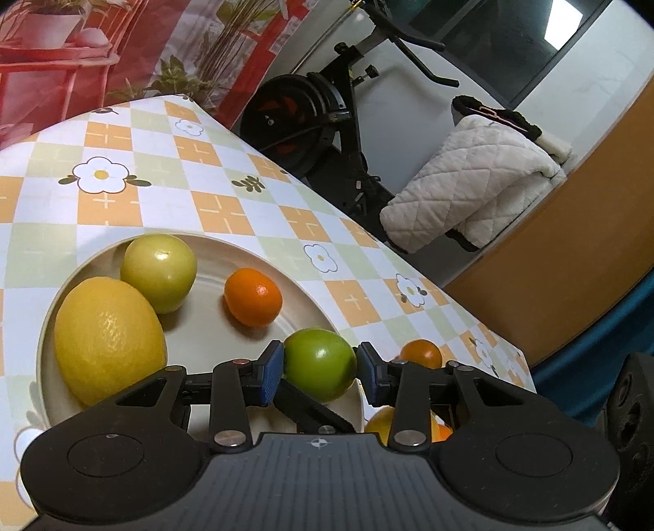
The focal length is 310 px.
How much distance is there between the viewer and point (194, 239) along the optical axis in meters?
0.20

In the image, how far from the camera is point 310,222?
0.36 metres

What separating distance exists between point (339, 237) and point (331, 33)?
1366 millimetres

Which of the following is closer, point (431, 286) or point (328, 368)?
point (328, 368)

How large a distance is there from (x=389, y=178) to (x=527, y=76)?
844 mm

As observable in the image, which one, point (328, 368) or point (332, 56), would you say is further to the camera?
point (332, 56)

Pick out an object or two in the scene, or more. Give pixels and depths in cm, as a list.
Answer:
- small orange [254, 297]: 19.2 cm
- yellow-green fruit [160, 272]: 14.7 cm
- big lemon [108, 339]: 9.7 cm
- green fruit [321, 368]: 14.6 cm
- white quilted jacket [470, 184]: 69.4 cm
- cream plate [204, 339]: 18.0 cm

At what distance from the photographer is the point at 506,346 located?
0.55 meters

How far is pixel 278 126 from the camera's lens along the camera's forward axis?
44.23 inches

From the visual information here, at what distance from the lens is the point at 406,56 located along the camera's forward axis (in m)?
1.05

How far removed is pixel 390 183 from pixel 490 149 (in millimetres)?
620

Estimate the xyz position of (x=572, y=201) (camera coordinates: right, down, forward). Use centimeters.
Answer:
(55.2, -16.6, 48.1)

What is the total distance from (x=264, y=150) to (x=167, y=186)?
3.444ft

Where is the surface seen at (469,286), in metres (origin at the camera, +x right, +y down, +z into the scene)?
(0.358, 0.023, 0.668)

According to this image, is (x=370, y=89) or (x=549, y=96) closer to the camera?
(x=549, y=96)

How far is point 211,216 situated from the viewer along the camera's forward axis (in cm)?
26.3

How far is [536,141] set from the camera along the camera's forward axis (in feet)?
2.18

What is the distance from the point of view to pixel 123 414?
6.1cm
